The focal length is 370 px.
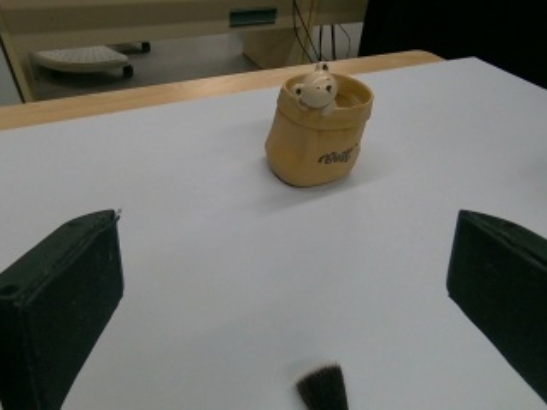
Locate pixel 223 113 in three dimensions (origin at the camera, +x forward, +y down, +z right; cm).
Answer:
(42.2, -10.5, -5.8)

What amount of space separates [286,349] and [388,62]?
574 mm

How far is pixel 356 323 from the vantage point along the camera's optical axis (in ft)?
0.783

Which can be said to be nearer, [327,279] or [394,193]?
[327,279]

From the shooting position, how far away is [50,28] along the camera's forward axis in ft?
3.884

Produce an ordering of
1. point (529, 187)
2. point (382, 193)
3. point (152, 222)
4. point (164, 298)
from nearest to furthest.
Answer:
point (164, 298)
point (152, 222)
point (382, 193)
point (529, 187)

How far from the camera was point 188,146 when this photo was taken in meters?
0.366

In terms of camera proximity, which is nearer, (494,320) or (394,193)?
(494,320)

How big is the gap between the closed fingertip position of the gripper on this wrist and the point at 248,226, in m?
0.179

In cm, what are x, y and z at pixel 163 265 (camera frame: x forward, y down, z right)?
(25.4, 4.2, -7.7)

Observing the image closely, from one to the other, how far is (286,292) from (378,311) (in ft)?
0.200

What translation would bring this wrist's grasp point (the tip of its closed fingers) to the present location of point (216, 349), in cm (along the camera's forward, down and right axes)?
(10.0, 7.7, -3.5)

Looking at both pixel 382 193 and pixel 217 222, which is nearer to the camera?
pixel 217 222

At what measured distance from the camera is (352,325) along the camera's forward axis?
23.7 centimetres

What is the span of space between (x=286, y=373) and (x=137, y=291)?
0.350ft

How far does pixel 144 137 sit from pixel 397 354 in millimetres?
295

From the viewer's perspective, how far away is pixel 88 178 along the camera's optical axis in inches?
12.31

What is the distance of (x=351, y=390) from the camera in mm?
207

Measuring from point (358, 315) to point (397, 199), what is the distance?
134 mm

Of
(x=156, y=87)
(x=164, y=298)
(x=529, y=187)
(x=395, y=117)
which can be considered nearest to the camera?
(x=164, y=298)

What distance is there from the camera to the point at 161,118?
1.311ft

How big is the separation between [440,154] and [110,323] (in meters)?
0.353

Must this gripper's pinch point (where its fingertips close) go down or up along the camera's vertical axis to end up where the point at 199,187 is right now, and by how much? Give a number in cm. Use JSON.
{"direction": "up", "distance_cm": 2.3}

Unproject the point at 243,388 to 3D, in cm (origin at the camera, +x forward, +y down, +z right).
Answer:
(20.0, 10.0, -1.7)

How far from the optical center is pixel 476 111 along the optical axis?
49.2cm

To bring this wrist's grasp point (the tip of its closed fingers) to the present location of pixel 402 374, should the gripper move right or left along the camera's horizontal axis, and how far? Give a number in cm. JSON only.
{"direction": "right", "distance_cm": 7.2}

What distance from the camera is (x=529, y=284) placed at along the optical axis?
0.239ft
